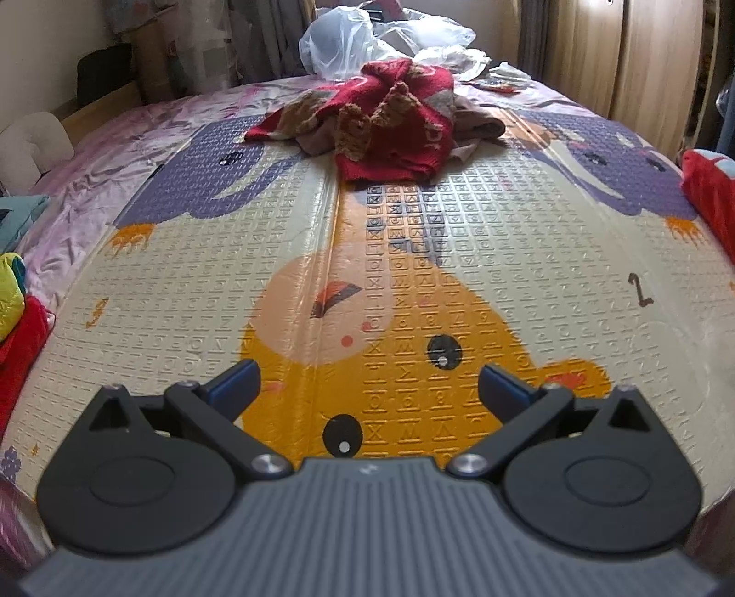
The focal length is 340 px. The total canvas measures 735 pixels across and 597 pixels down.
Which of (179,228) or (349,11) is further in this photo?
(349,11)

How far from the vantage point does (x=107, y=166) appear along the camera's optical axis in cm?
73.4

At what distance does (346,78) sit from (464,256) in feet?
3.381

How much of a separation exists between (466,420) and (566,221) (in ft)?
1.015

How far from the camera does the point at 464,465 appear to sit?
0.061 meters

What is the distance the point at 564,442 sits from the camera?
0.201 ft

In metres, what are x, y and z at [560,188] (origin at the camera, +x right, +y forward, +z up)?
(0.295, 0.451, 0.149)

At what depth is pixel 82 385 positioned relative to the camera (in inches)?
10.06

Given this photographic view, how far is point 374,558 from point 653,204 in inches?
25.43

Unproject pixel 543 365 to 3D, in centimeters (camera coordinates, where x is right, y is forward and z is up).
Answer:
(14.8, 25.6, -6.7)

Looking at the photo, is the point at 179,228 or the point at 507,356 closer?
the point at 507,356

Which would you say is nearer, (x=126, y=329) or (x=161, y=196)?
(x=126, y=329)

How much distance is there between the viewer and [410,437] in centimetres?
22.8

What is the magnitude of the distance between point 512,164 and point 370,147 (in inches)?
9.27

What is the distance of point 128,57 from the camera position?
1.146 m

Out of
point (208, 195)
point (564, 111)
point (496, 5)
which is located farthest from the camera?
point (496, 5)

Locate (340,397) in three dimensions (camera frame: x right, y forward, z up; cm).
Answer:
(-2.1, 25.6, -8.7)

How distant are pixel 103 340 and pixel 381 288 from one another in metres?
0.322

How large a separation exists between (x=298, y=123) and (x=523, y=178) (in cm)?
41.8

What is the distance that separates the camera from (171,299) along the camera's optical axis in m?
0.339

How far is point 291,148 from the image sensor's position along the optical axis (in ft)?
1.934

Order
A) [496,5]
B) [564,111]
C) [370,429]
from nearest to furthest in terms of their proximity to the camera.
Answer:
1. [370,429]
2. [564,111]
3. [496,5]

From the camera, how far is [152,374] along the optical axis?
0.271m
